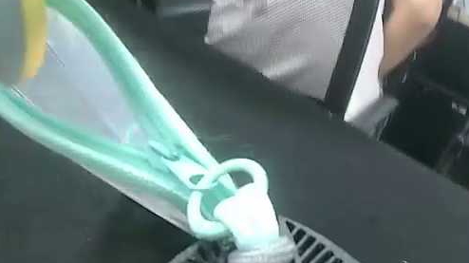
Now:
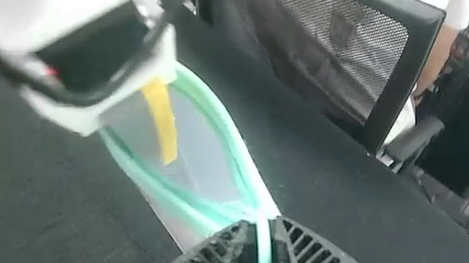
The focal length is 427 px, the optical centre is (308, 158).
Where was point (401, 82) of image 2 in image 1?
[354, 36]
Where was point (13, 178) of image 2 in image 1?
out of view
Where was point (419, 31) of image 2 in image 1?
out of view
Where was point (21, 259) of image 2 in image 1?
out of view
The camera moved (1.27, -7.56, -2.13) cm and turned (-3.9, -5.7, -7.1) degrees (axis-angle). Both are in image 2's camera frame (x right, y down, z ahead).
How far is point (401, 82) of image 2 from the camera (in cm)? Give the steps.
Same point in image 1: (354, 36)
Lens distortion: small
Without the rotation = (354, 36) rotated by (3.9, 5.7, 7.1) degrees = (416, 11)
Parallax in y = 11 - 82 = -71 px
Pixels from centre = 11 - 158 = -147 px
Depth = (focal length × move down - pixels from centre × move ahead) / parallax = (427 × (-7.56) - (-147) × (-2.13)) / (-71) = (-3228.12 - 313.11) / (-71) = -3541.23 / (-71) = 49.9 cm
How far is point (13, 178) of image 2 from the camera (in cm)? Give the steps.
Same point in image 1: out of view, so can't triangulate
Estimated depth ≈ 33.0 cm
